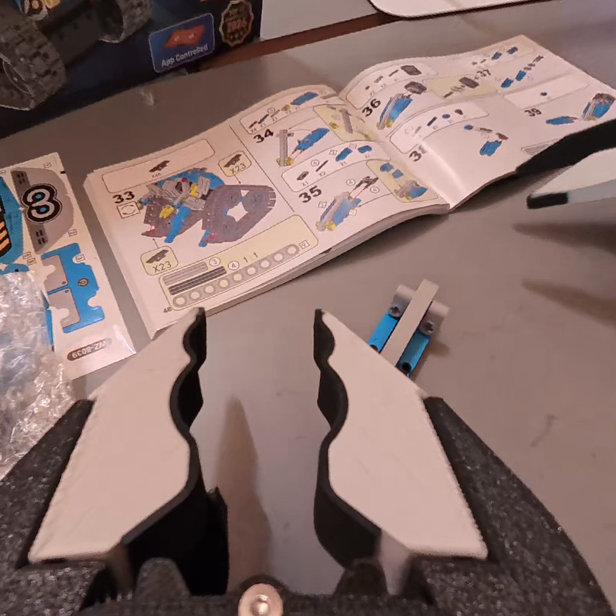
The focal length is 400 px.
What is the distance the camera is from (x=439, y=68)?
1.058 feet

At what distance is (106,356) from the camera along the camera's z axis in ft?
0.59

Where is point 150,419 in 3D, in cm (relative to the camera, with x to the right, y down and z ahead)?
(-3.5, 2.5, 8.1)

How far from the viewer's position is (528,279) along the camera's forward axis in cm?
22.9

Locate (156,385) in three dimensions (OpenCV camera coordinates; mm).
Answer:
(-37, 19, 91)

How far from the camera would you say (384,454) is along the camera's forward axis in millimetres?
78

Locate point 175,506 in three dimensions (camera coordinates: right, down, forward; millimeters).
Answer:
(-23, 34, 63)

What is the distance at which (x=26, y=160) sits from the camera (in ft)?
0.83

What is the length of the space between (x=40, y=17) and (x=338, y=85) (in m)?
0.20

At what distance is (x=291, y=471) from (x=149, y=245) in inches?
5.68

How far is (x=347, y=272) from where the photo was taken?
0.731 ft

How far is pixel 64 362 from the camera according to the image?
17.7 centimetres

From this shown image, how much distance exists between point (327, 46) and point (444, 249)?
22.2 cm

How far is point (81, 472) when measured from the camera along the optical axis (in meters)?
0.07

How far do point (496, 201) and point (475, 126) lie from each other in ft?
0.18

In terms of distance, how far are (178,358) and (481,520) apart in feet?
0.25

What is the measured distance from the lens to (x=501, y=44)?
0.36m

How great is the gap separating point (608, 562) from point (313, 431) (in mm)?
120
